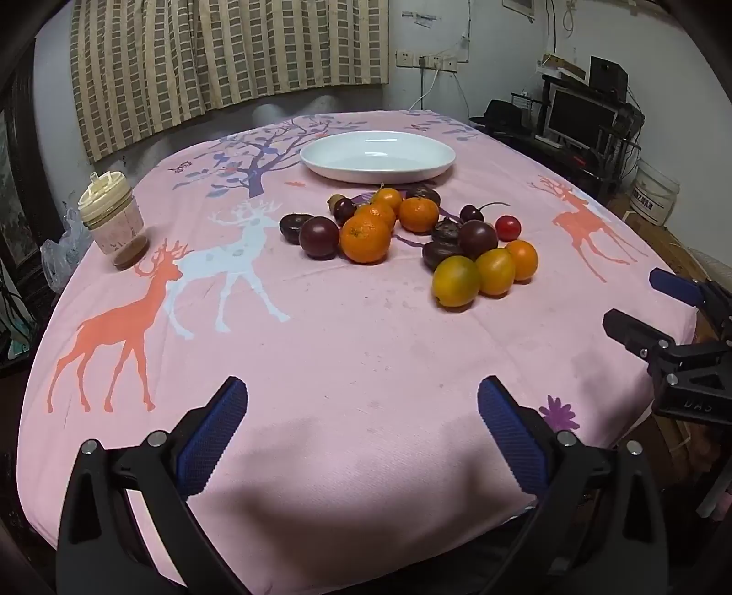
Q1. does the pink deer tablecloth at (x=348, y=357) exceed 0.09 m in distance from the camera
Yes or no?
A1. yes

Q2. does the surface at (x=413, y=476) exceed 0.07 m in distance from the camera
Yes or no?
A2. yes

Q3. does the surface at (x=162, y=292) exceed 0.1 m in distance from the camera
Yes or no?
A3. yes

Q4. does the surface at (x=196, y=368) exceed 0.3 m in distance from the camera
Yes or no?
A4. no

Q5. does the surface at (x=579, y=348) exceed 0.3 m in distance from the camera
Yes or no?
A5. no

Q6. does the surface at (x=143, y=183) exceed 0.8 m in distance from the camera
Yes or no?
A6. no

